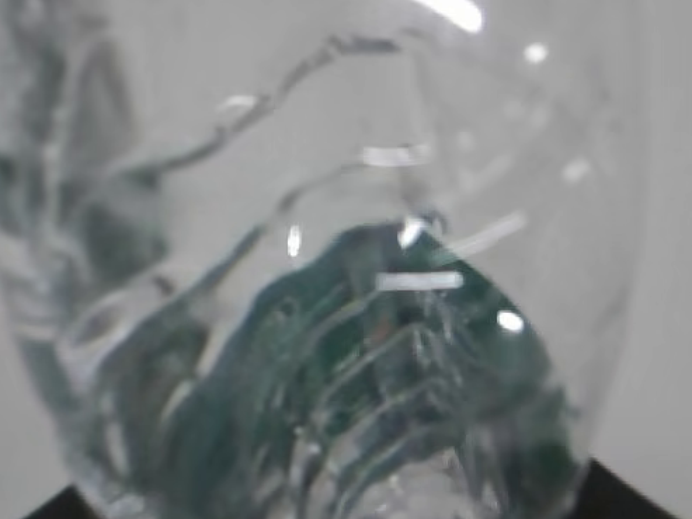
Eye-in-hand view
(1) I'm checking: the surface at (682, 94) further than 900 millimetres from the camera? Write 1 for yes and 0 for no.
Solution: 0
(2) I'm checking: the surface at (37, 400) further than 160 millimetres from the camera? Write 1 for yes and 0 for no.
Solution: 1
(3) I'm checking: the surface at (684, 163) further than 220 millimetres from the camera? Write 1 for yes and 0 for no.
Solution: 1
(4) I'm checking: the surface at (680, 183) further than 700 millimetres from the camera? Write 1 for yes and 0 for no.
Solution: 0
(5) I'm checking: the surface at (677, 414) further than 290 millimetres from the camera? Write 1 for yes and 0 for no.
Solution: 1
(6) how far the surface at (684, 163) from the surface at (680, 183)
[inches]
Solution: roughly 0.5 inches
